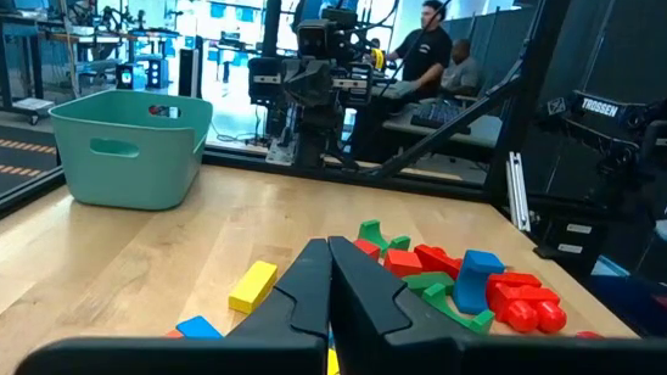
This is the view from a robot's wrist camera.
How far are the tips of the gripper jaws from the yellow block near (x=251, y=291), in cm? 27.9
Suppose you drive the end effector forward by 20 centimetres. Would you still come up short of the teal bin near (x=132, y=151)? Yep
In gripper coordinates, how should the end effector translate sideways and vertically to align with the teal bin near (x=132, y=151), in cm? 21.0 left and 6.4 down
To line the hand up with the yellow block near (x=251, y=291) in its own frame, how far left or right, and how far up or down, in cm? 4.6 left and 15.9 down
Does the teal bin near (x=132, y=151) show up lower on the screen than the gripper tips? Nope
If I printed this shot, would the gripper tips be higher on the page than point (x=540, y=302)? Yep
